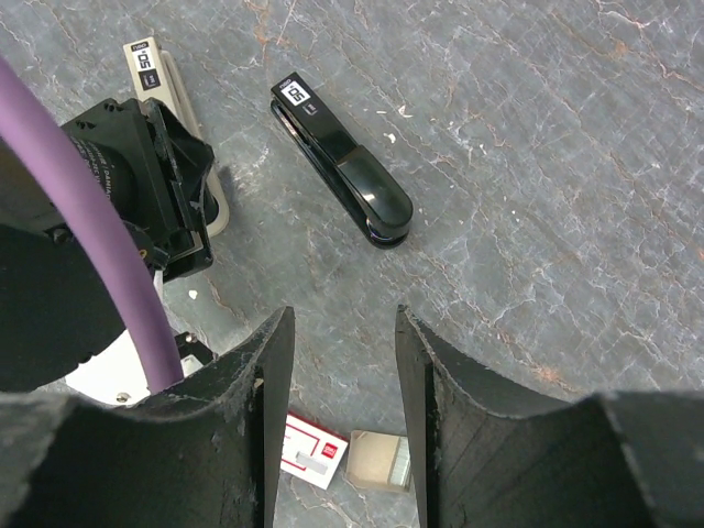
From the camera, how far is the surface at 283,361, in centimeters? 12.4 centimeters
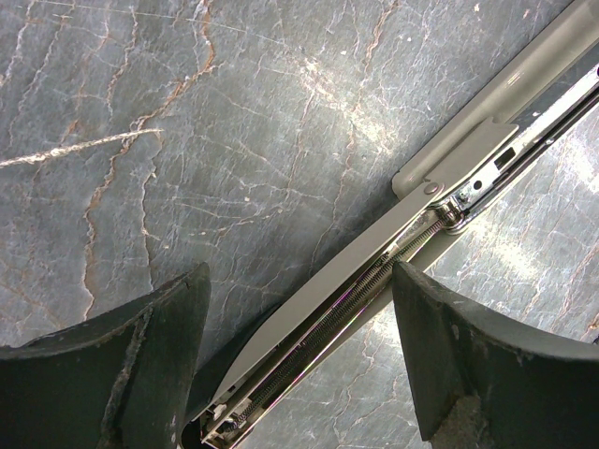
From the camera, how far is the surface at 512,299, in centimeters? 21.0 centimeters
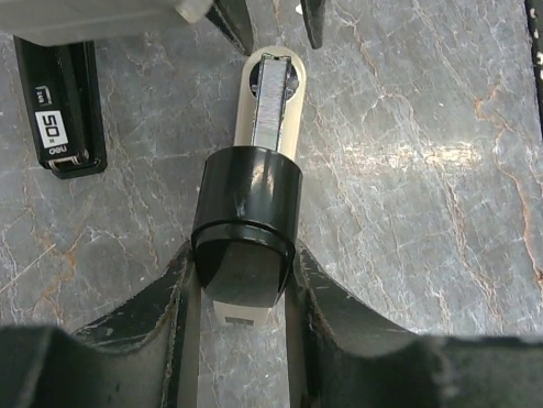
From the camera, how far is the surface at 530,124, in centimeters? 27.9 centimeters
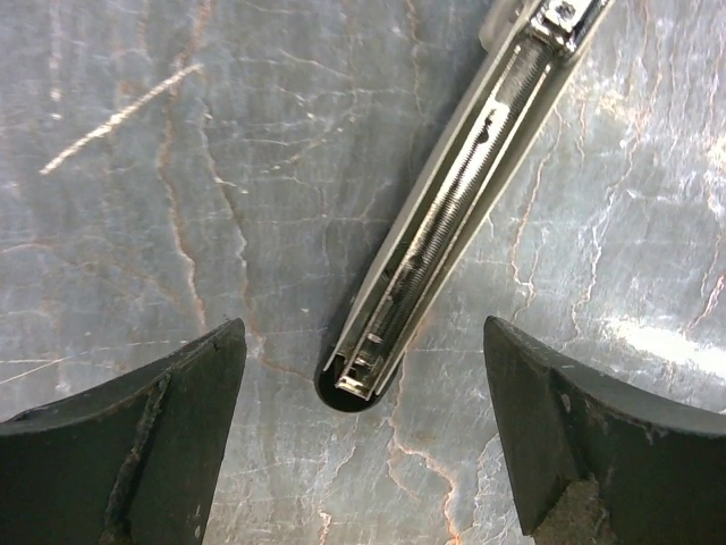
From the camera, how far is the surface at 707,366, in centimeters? 19.9 centimeters
